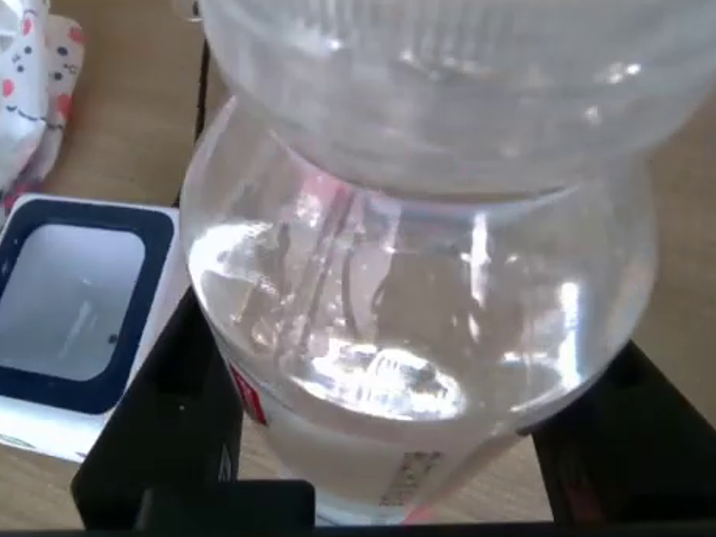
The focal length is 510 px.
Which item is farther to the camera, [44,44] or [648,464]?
[44,44]

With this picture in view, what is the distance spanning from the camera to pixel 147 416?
0.252ft

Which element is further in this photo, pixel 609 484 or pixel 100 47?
pixel 100 47

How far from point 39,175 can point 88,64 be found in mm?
113

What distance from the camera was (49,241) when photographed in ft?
0.703

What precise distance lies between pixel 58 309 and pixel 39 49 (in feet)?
0.697

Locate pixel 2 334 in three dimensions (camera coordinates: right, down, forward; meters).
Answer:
(-0.144, 0.027, 0.199)

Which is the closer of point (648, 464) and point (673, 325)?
point (648, 464)

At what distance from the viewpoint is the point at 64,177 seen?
315 mm

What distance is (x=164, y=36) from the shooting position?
14.89 inches

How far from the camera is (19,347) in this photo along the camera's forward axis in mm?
195

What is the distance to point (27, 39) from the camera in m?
0.310

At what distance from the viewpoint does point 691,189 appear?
0.277 meters

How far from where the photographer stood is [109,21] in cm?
39.7

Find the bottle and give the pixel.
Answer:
(423, 295)

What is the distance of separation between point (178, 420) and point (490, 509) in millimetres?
175

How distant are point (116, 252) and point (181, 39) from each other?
23.5cm

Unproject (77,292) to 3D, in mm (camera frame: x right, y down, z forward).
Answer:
(-115, 10, 203)
